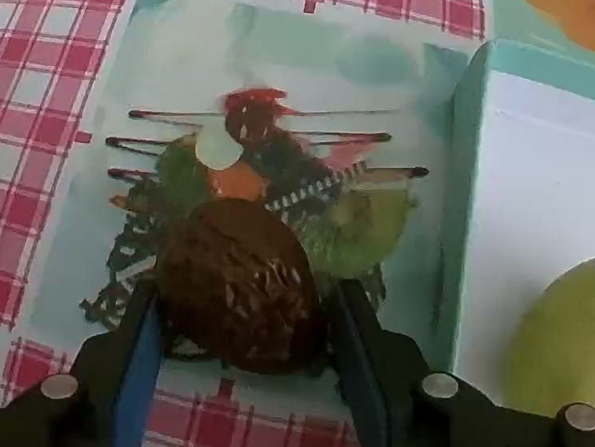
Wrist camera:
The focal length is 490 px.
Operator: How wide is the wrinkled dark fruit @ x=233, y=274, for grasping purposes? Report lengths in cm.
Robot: 4cm
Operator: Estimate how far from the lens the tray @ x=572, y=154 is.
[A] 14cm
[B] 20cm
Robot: [A] 14cm
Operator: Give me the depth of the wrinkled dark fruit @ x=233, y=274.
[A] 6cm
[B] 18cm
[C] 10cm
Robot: [C] 10cm
